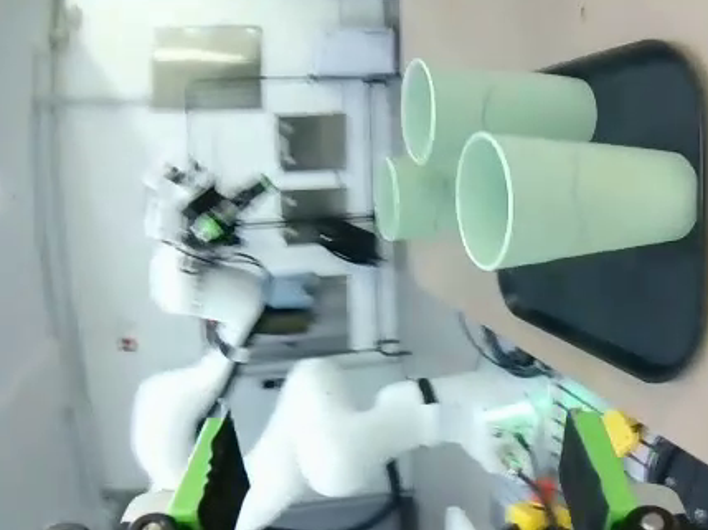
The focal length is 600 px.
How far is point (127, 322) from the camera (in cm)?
396.4
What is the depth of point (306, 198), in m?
4.219
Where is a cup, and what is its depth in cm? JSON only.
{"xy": [538, 200], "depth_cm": 34.0}
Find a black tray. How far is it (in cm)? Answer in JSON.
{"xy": [629, 307], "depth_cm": 47.8}
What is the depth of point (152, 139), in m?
3.859
